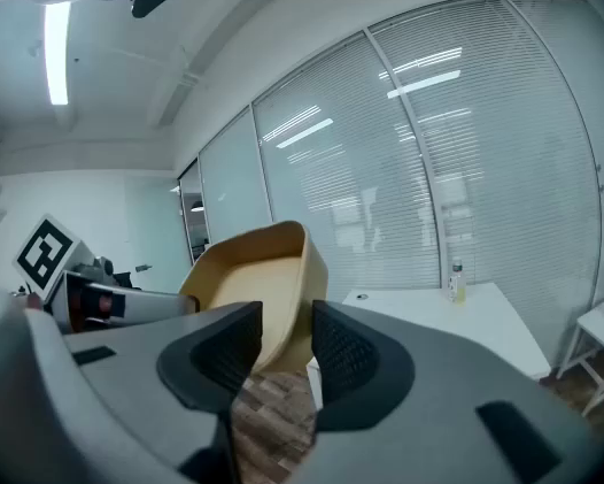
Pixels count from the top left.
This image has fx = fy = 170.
The 3D distance between the spot at pixel (372,253) and the spot at pixel (286,184) comes to 76 cm.
Looking through the camera, the spot at pixel (319,219) is about 114 cm away.
With the spot at pixel (286,184) set to zero depth, the spot at pixel (155,186) sits at 92 cm.
